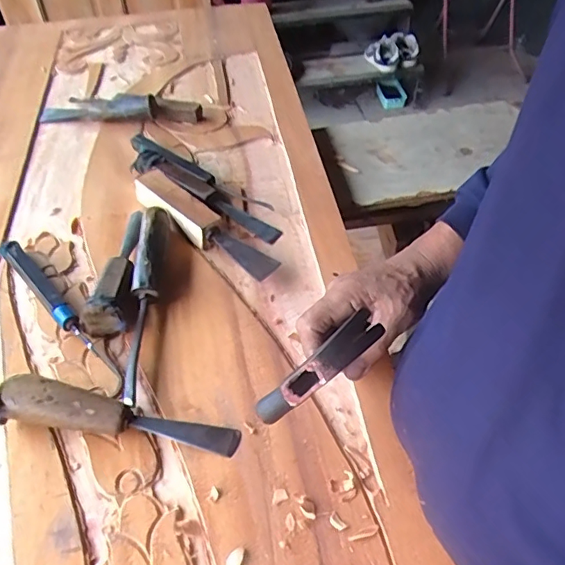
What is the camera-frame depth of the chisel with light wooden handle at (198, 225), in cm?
61.5
